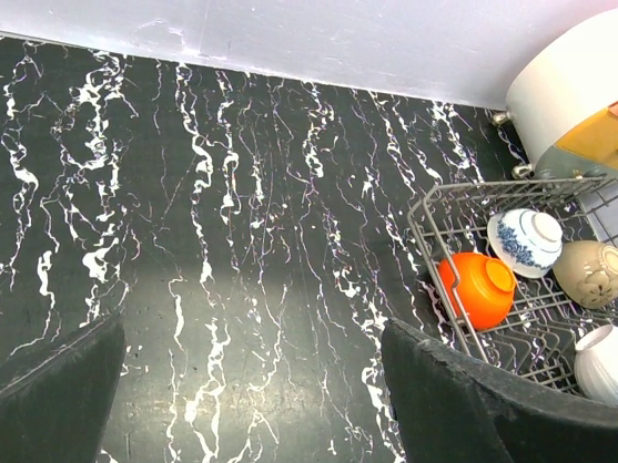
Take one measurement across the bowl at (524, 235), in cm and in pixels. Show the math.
Real size ≈ 10.3 cm
Opposite edges: (500, 214), (553, 263)
Size in pixels = √((553 − 500)² + (263 − 214)²) = 72 px
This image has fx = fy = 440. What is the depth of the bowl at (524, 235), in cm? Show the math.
Depth = focal length × real size / size in pixels = 440 × 10.3 / 72 = 62.9 cm
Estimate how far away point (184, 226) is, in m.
0.538
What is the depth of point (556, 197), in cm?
77.1
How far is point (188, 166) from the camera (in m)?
0.580
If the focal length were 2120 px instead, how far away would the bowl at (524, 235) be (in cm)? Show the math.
Depth = focal length × real size / size in pixels = 2120 × 10.3 / 72 = 303.3 cm
